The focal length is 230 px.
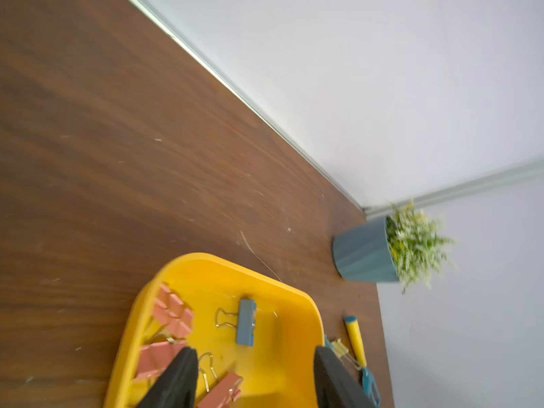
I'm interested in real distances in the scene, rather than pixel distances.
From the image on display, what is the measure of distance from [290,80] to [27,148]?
380mm

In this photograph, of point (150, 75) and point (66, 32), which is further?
point (150, 75)

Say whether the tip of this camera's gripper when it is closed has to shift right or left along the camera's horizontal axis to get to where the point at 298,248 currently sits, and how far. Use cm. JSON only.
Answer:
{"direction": "right", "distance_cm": 5.6}

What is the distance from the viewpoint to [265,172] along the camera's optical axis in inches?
16.90

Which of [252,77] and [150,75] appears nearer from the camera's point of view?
[150,75]

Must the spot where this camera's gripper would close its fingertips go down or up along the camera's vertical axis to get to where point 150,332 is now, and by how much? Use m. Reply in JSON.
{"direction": "down", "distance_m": 0.057}

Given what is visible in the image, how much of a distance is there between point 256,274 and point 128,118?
0.220 m

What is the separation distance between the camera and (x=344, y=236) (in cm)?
52.9

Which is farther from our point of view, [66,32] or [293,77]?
[293,77]

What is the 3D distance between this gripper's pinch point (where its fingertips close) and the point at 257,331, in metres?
0.236

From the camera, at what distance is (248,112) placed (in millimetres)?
438

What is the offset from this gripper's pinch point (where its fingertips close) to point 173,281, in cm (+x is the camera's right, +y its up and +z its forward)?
(-9.8, -2.0, 14.2)

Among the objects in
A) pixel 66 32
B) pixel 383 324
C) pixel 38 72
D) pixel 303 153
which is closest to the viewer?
pixel 38 72

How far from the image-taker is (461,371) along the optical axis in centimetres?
57.0

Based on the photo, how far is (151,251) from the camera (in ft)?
0.749

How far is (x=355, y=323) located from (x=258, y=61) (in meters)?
0.503

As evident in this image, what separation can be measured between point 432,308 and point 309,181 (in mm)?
486

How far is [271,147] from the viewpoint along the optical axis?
469 millimetres

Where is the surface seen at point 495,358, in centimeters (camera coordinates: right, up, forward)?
(51.4, -33.3, 54.8)

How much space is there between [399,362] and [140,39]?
881 mm

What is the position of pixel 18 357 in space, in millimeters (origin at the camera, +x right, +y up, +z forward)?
(-177, -99, 137)

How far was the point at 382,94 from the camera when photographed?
46.5 centimetres

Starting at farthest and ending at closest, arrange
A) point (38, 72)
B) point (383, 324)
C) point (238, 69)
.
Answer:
point (383, 324)
point (238, 69)
point (38, 72)

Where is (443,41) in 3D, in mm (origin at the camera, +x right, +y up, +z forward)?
(258, 231, 393)

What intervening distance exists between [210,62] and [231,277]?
336 mm

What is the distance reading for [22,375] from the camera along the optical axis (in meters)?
0.136

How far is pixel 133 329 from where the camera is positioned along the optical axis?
0.150 metres
